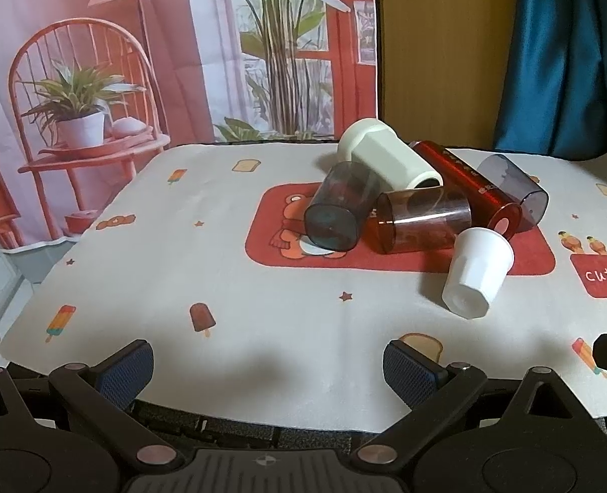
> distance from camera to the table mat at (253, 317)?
about 13.6 in
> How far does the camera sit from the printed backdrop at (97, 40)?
about 25.3 in
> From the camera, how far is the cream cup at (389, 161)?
about 17.2 in
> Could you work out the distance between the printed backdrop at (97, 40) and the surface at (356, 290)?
about 29.6 in
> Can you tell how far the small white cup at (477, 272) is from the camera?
about 12.1 in
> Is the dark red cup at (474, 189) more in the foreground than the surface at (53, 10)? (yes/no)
yes
